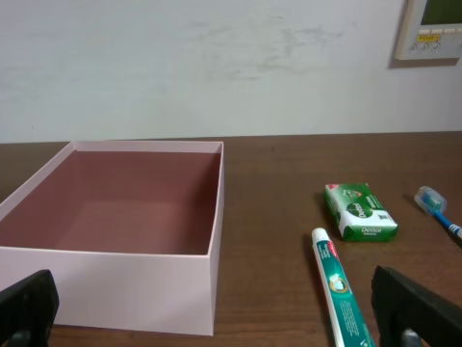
the blue toothbrush at x=430, y=200 lateral side vs the fingertips: right
the green packet lateral side vs the fingertips: right
the green packet distance along gripper axis: 8 in
forward gap from the gripper tips along the gripper's pointing direction to the blue toothbrush at x=430, y=200: 11 in
